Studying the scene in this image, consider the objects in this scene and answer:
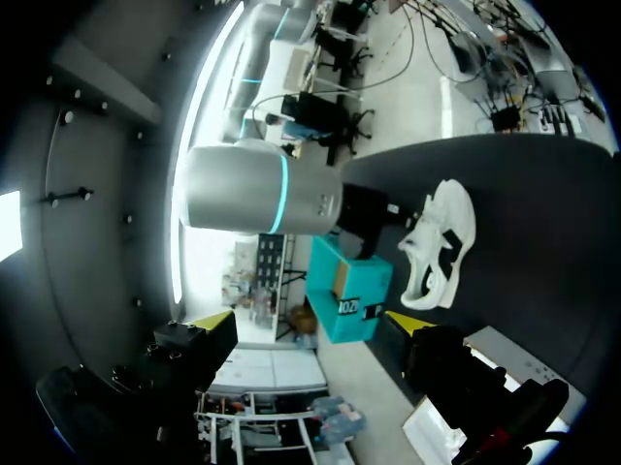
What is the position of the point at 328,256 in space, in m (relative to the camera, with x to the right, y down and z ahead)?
(0.079, 0.085, 0.973)

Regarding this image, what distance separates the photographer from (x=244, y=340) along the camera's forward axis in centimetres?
313.9

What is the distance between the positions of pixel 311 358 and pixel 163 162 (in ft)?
13.365

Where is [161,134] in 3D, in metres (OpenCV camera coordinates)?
(-2.343, -1.631, 2.241)

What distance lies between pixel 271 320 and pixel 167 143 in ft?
11.665

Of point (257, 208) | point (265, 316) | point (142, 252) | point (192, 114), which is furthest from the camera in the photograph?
point (265, 316)

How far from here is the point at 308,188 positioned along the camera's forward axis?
215 millimetres

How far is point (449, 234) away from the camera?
0.342 m

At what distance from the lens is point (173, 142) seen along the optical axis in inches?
86.48

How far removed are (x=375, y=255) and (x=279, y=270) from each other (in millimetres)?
2629

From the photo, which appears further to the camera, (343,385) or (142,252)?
(142,252)

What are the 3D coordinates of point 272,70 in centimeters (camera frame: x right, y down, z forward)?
(-72.0, -305.7, 273.0)

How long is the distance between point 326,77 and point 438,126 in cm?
274.7

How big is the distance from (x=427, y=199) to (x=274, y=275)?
9.904 ft

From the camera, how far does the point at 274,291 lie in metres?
3.361

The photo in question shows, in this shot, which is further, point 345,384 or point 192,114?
point 192,114

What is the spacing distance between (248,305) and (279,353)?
3.489ft

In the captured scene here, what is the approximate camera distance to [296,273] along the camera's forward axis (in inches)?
144.93

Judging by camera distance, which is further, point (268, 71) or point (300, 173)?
point (268, 71)

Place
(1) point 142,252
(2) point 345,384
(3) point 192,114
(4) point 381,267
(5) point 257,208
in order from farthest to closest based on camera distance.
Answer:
1. (1) point 142,252
2. (3) point 192,114
3. (2) point 345,384
4. (4) point 381,267
5. (5) point 257,208

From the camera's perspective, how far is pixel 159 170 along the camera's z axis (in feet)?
7.884

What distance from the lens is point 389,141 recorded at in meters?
1.831

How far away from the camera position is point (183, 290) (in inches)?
127.90
